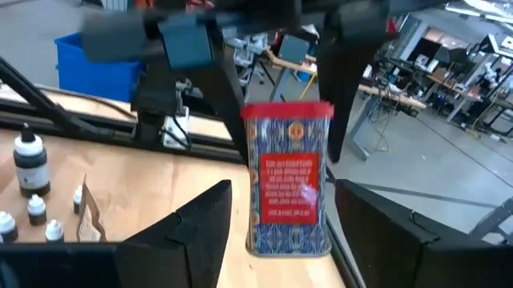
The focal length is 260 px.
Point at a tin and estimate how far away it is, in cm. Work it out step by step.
Location: (286, 176)
Endpoints: (287, 102), (287, 256)
Span in the image = 256 - 102 = 154 px
Real span ≈ 7.9 cm
Depth = focal length · real span / span in the image = 260 · 7.9 / 154 = 13.3 cm
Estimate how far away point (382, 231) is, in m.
0.072
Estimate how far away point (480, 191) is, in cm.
322.7
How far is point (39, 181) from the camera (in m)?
0.366
